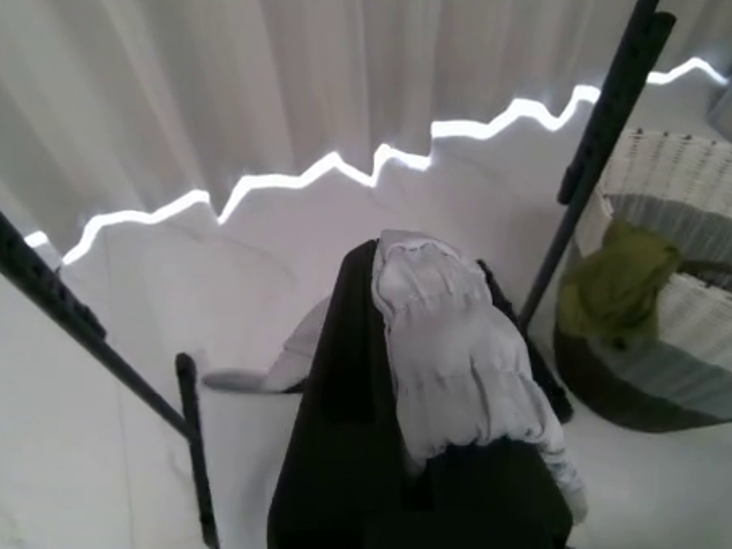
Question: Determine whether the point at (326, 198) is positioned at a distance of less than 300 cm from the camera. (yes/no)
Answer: yes

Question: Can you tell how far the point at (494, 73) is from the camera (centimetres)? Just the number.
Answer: 139.5

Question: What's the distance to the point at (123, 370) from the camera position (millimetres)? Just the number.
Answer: 753

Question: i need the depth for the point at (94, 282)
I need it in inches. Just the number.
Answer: 50.7

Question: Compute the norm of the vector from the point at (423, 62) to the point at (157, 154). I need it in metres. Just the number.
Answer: 0.684

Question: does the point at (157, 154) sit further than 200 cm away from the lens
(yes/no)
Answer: no

